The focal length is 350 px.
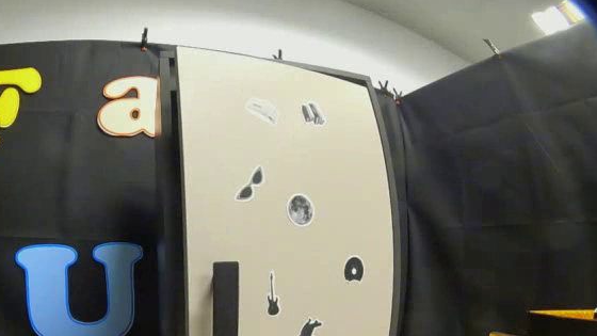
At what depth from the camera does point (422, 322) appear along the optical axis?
1066 mm

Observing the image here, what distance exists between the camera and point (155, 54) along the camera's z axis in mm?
961

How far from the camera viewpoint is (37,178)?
2.204ft

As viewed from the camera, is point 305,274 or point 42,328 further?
point 42,328

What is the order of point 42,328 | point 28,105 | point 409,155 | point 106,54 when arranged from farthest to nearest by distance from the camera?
point 409,155 > point 106,54 > point 28,105 > point 42,328

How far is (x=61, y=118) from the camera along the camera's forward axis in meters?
0.76

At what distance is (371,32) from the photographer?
60.09 inches

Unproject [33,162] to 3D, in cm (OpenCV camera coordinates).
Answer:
(-65.2, -5.2, 67.8)

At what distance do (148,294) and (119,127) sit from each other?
521 millimetres

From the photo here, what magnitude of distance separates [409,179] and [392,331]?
86.9cm

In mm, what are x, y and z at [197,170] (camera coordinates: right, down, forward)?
(-117, 2, 390)

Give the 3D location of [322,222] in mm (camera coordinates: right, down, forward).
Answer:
(35, 83, 474)

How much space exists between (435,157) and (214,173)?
107.4cm

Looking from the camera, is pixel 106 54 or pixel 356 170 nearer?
pixel 356 170

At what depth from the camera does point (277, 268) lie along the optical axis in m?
0.41

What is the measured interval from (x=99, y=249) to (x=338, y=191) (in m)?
0.60

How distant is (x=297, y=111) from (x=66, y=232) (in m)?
0.64

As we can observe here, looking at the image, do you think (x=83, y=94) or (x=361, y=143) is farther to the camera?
(x=83, y=94)

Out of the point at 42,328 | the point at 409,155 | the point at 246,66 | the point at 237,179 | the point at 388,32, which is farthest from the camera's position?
the point at 388,32

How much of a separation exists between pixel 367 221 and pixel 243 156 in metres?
0.23

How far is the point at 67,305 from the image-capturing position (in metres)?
0.61

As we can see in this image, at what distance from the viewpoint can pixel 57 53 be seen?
2.659 feet

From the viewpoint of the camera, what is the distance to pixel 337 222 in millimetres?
489
